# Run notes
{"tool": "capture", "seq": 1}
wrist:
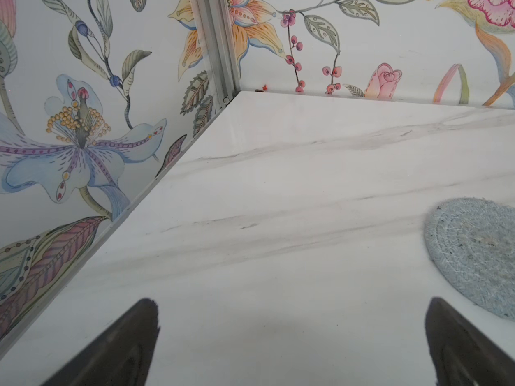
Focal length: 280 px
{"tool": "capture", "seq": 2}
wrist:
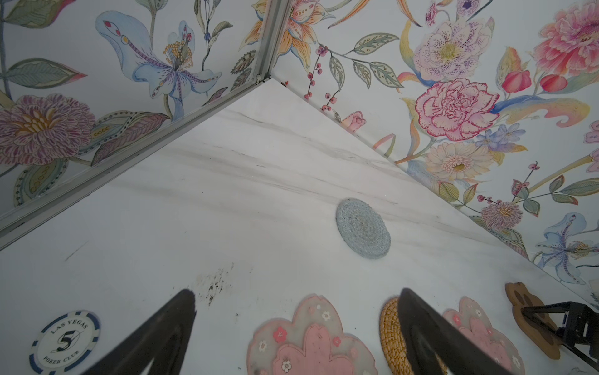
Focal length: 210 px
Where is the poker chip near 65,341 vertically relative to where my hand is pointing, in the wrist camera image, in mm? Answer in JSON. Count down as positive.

{"down_mm": 98}

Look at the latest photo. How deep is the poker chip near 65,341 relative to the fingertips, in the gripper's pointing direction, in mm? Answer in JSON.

{"value_mm": 40}

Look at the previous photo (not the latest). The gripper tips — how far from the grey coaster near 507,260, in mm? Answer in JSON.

{"value_mm": 207}

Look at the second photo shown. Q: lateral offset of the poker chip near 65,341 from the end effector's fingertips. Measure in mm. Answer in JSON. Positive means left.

{"left_mm": 188}

